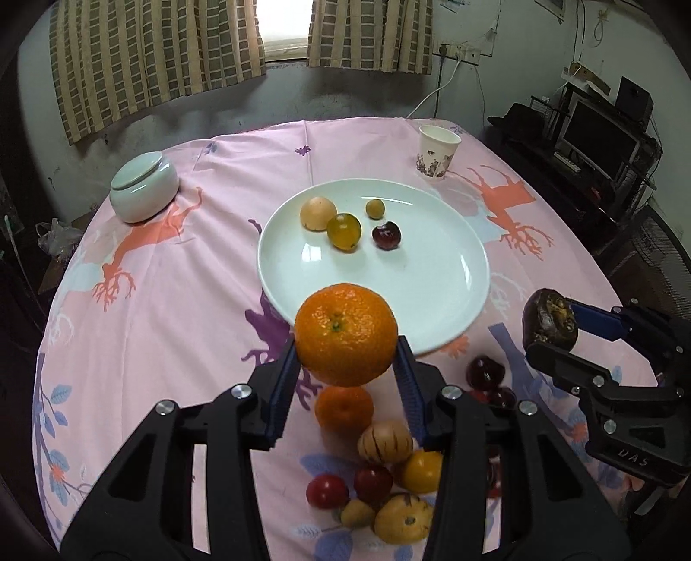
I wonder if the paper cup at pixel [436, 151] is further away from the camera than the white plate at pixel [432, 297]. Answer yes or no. Yes
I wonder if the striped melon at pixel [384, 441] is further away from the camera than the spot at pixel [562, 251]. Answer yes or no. No
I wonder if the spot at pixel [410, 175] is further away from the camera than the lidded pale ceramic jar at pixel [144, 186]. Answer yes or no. Yes
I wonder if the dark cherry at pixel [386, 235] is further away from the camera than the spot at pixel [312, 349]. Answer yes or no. Yes
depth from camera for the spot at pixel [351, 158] 44.9 centimeters
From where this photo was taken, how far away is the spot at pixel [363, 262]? 29.8 centimeters
